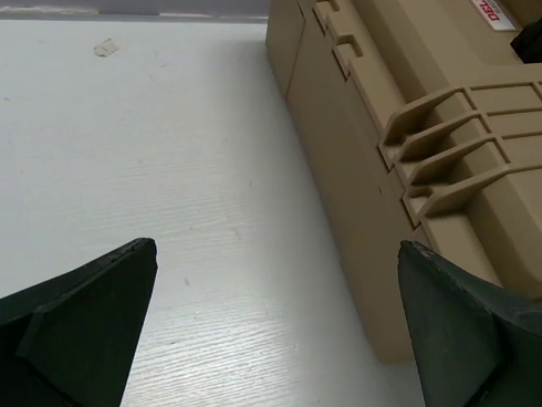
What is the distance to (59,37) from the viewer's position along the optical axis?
1.664 ft

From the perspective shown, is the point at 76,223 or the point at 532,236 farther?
the point at 76,223

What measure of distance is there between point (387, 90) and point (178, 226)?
0.731 feet

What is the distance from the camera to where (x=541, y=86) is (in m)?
0.24

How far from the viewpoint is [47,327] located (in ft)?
0.29

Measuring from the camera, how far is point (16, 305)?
0.09 meters

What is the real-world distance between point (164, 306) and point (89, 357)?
0.26 meters

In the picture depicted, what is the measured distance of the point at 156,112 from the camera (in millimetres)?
471

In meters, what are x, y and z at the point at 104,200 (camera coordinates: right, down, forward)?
(-0.152, -0.003, 0.404)

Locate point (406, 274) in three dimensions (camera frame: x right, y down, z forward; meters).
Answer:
(0.043, 0.023, 0.137)

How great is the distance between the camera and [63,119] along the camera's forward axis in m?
0.45

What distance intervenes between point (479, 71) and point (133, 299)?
0.738ft

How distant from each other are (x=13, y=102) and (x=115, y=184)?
0.15 meters

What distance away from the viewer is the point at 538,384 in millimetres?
63

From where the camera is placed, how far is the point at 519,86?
0.24 m

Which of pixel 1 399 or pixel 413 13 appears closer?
pixel 1 399

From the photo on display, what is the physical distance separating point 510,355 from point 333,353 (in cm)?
30.7

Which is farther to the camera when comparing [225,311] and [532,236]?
[225,311]

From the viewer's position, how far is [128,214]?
15.78 inches

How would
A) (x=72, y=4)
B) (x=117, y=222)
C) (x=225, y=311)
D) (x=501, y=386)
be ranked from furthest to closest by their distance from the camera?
(x=72, y=4), (x=117, y=222), (x=225, y=311), (x=501, y=386)

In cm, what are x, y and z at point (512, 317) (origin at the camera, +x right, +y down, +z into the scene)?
(4.5, 2.1, 7.8)

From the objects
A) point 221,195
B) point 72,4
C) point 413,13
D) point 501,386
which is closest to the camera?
point 501,386

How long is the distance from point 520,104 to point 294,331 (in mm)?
241
